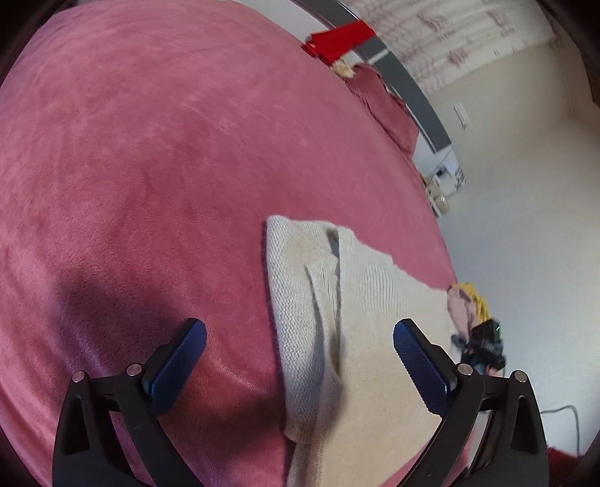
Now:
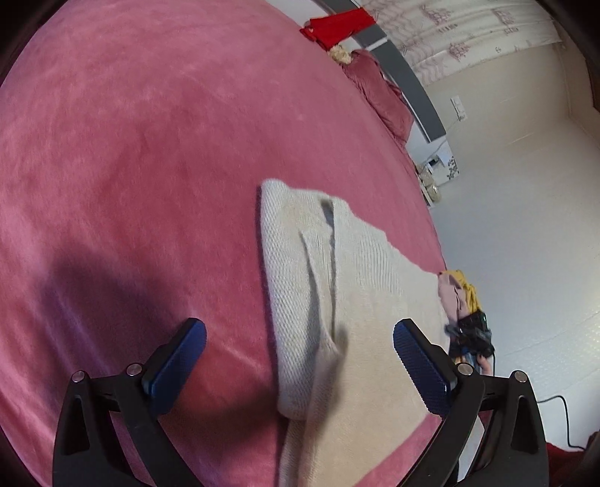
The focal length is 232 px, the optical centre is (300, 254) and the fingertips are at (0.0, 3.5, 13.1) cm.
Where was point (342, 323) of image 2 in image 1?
[347, 353]
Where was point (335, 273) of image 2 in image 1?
[340, 304]
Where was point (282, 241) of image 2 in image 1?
[288, 277]
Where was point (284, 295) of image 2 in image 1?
[290, 329]
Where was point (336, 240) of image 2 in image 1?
[341, 270]
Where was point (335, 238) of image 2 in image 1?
[340, 269]
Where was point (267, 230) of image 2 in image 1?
[272, 267]
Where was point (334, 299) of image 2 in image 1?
[339, 330]
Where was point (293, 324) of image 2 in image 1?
[299, 357]
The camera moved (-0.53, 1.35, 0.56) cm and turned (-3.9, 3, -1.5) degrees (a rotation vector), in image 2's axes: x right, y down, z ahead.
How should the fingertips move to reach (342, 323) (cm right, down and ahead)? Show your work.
Same point in image 1: (347, 353)
Lens distortion: too large to triangulate
Estimated depth ≈ 17.4 cm
Right of the camera ≈ 3.3 cm
Down from the camera ≈ 5.4 cm
Offset = (right, down, depth) − fingertips = (3.3, 5.4, 17.4) − (0.0, 3.5, 13.1) = (3.3, 1.9, 4.3) cm
Would the fingertips close on that exact spot? no
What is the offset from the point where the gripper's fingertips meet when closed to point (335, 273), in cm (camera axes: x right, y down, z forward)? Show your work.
Same point in image 1: (340, 304)
Lens distortion: too large to triangulate
Estimated depth ≈ 18.9 cm
Right of the camera = (x − centre x) × depth / focal length = (335 − 300) × 18.9 / 232 = 2.9 cm
Down from the camera = (y − centre y) × depth / focal length = (273 − 254) × 18.9 / 232 = 1.5 cm
Offset = (right, down, depth) − fingertips = (2.9, 1.5, 18.9) − (0.0, 3.5, 13.1) = (2.9, -2.0, 5.8) cm
Would the fingertips close on that exact spot? no
